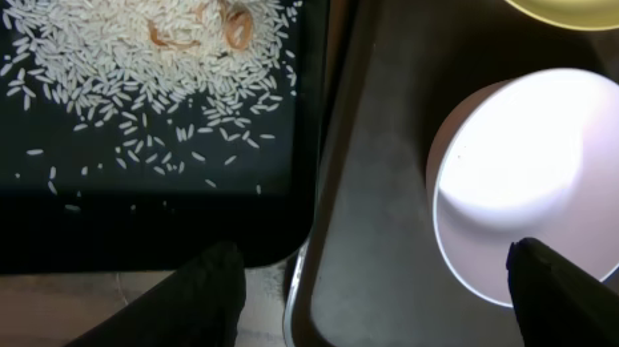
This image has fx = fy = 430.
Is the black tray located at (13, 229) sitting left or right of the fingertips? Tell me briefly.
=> That's left.
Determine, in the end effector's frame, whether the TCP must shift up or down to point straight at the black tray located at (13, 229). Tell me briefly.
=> It's down in the gripper's frame.
